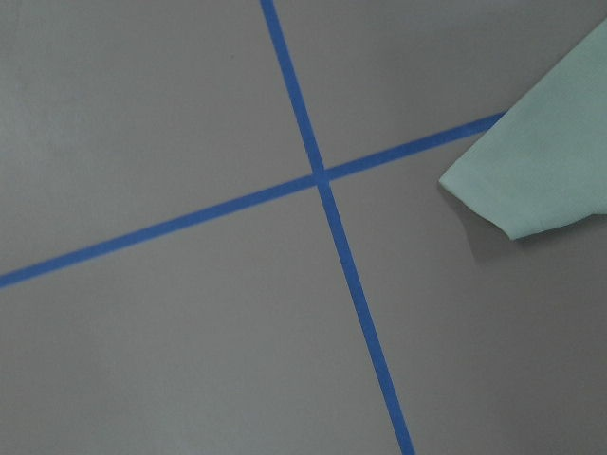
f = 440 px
What's the depth of the point at [83, 58] in this frame? Roughly is fine. Tell me briefly.
Answer: Roughly 362 mm.
What's the depth of the point at [353, 24] in this frame? Roughly is fine. Tell me briefly.
Answer: Roughly 350 mm.
What's the depth of the point at [6, 51] in this frame? Roughly is fine. Tell me briefly.
Answer: Roughly 366 mm.
What's the depth of the point at [389, 231] in this frame? Roughly is fine. Tell me briefly.
Answer: Roughly 346 mm.
